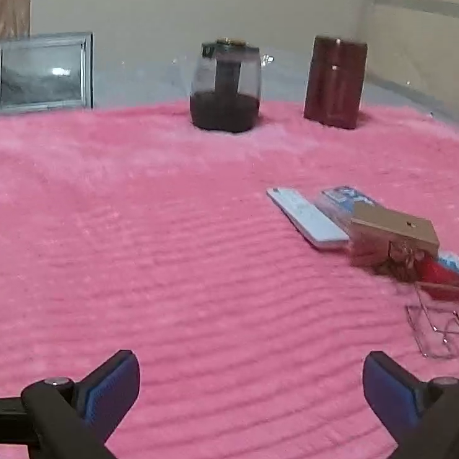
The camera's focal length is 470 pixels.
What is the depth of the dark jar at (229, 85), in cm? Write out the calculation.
True size ~ 12.3 cm
Endpoints: (192, 83), (261, 88)
Size in pixels = sqrt((261 - 192)**2 + (88 - 83)**2) = 69 px
Distance from the camera = focal length * true size / size in pixels = 470 * 12.3 / 69 = 83.8 cm
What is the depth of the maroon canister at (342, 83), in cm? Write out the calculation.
True size ~ 11.0 cm
Endpoints: (308, 78), (362, 87)
Size in pixels = sqrt((362 - 308)**2 + (87 - 78)**2) = 55 px
Distance from the camera = focal length * true size / size in pixels = 470 * 11.0 / 55 = 94.0 cm
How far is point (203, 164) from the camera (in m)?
0.61
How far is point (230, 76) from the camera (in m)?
0.77
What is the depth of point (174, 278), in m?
0.40
